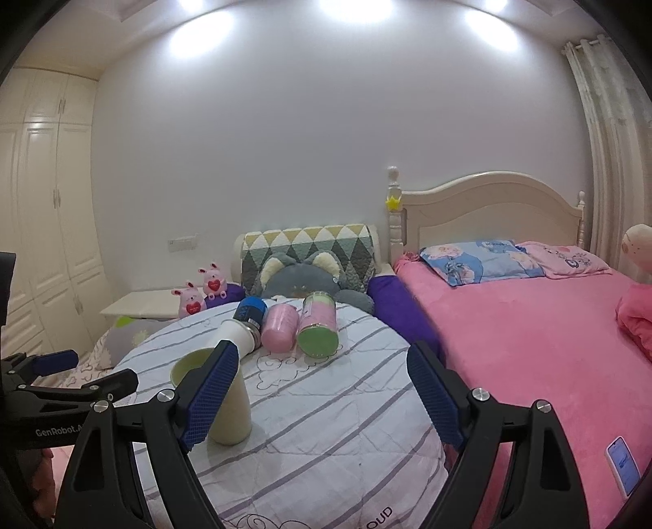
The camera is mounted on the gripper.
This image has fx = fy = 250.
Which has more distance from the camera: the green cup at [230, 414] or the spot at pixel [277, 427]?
The spot at pixel [277, 427].

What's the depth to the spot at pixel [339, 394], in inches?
12.3 in.

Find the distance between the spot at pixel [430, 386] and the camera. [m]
0.088 m.

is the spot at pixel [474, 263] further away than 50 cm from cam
Yes.

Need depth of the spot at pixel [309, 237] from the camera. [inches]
49.3 in.

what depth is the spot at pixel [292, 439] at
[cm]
24.3 cm.

